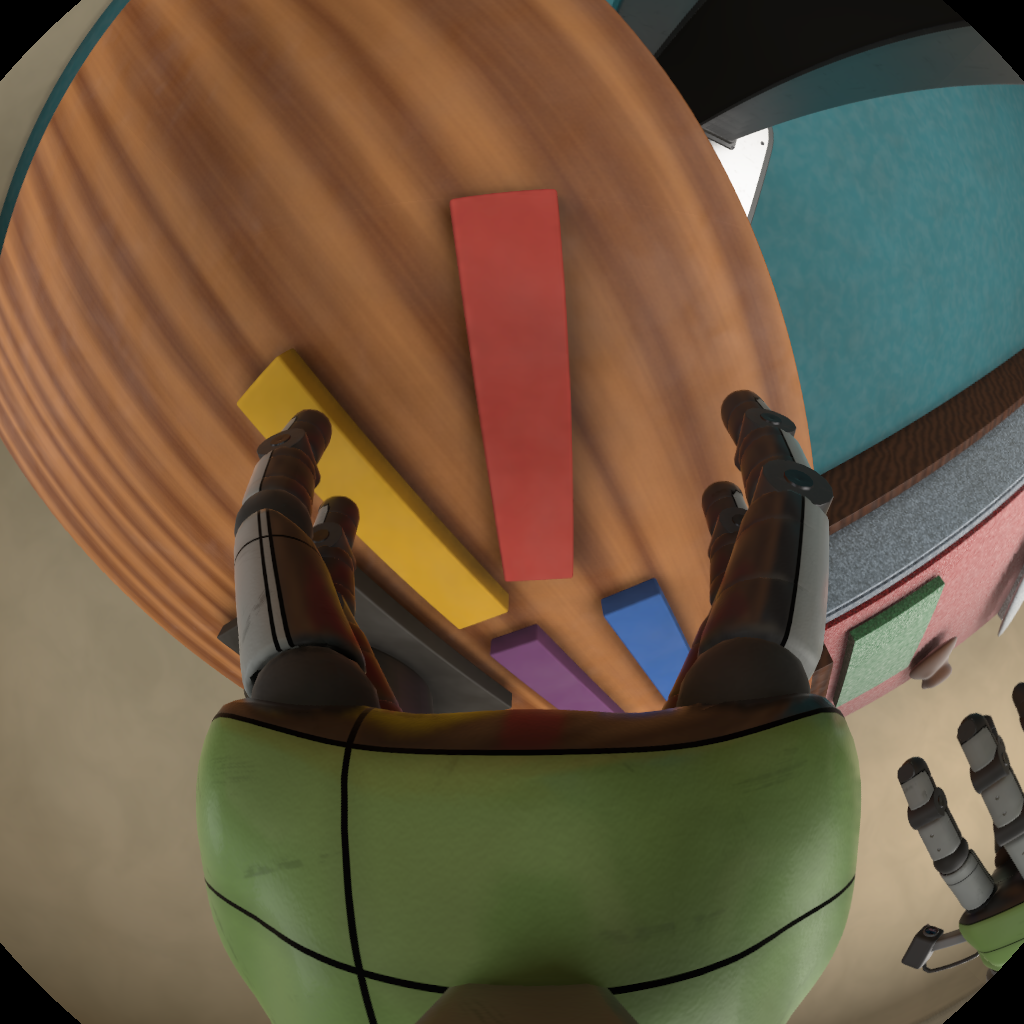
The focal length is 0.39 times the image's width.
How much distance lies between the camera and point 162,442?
0.218 m

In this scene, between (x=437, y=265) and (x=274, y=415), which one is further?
(x=274, y=415)

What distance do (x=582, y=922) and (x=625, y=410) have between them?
213 mm

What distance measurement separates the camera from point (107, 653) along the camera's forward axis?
3.561 feet

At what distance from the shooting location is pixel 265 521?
0.226 ft

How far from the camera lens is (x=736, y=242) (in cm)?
14.5

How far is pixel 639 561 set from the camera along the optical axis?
0.271m

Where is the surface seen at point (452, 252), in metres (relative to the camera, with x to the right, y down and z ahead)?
(-0.028, -0.120, 0.159)

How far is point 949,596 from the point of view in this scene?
2.666 feet

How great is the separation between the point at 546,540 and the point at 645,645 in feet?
0.469

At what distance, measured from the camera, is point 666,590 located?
289mm

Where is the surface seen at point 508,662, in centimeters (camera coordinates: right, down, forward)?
(-0.3, 12.5, 32.0)

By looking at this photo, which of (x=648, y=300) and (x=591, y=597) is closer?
(x=648, y=300)

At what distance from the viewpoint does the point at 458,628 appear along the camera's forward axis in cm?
29.3

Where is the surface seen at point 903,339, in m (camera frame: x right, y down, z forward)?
(1.281, -0.564, 0.783)

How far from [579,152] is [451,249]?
0.250 feet

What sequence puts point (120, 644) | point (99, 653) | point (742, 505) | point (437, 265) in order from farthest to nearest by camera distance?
point (120, 644) > point (99, 653) > point (437, 265) > point (742, 505)

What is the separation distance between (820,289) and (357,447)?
123.1cm

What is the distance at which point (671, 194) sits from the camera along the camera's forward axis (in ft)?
0.445

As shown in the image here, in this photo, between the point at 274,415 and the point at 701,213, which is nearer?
the point at 701,213

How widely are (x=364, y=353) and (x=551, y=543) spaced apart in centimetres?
15.1

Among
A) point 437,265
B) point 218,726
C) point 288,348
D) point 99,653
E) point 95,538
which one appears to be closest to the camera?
point 218,726

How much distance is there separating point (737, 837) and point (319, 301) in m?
0.232
